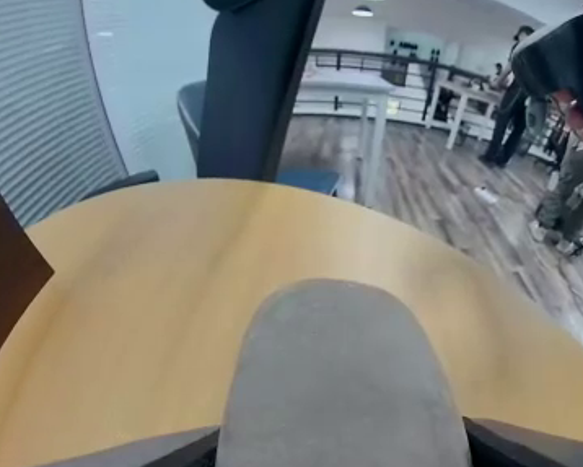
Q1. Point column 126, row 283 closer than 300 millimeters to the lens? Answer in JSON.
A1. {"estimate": true}

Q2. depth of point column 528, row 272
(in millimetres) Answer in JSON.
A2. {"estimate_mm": 994}

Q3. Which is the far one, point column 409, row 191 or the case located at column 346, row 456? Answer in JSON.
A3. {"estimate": "point column 409, row 191"}

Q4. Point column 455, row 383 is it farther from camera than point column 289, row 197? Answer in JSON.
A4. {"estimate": false}

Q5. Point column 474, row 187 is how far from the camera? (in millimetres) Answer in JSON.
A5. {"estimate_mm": 1788}

